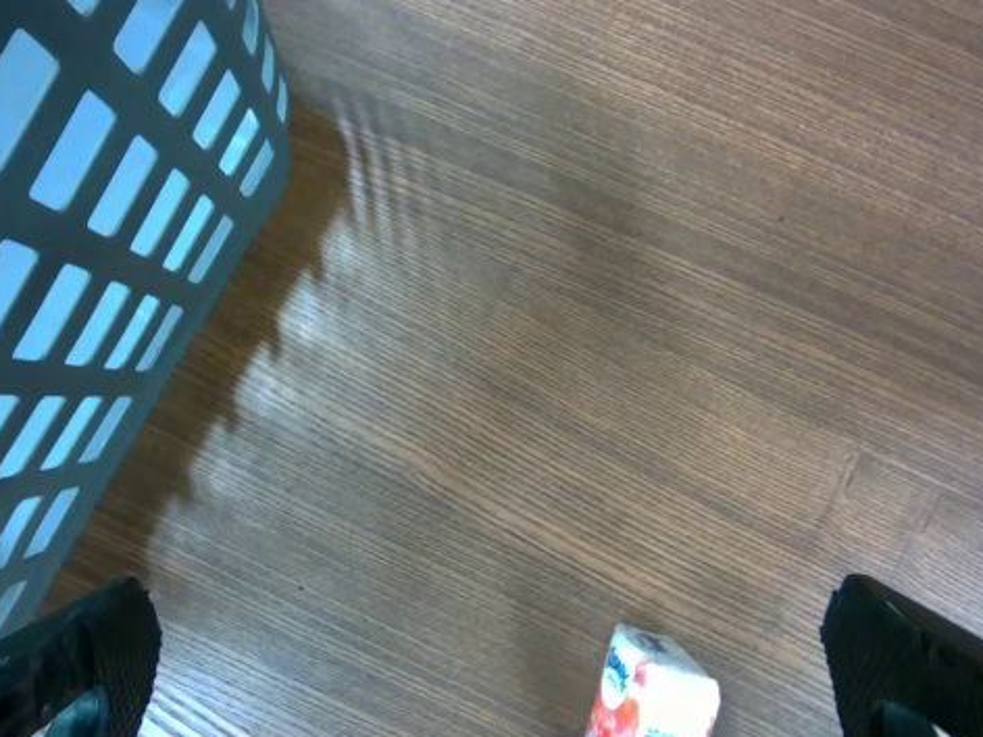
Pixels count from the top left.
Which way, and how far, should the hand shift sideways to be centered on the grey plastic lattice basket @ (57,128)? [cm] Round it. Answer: 9 cm to the left.
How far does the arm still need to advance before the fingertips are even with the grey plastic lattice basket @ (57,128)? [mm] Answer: 77 mm.
